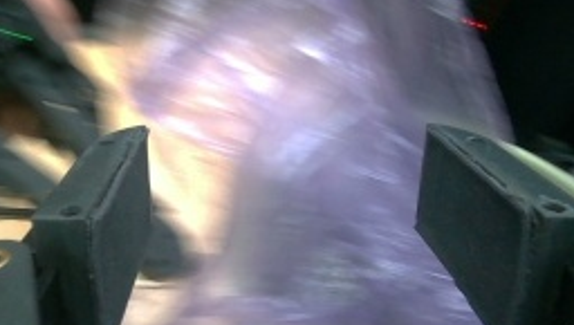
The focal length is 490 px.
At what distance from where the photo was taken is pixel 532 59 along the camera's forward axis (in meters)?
1.74

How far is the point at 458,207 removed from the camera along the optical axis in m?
0.10

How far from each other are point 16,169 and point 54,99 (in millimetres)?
27

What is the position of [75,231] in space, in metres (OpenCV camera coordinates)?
(-0.030, 0.010, 0.067)

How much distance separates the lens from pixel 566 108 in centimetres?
170.7

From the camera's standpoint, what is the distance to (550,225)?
74 mm

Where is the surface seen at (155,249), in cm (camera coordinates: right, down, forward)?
(-4.3, 2.8, 15.7)

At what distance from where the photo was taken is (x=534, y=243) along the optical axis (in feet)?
0.25

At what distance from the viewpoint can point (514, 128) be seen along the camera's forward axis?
5.978 ft

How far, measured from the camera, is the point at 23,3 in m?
0.15

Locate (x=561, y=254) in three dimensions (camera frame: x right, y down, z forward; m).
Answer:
(0.040, 0.013, 0.076)

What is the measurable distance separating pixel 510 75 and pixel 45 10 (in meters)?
1.92

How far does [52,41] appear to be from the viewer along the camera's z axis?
0.16 meters

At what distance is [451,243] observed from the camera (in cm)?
10.0
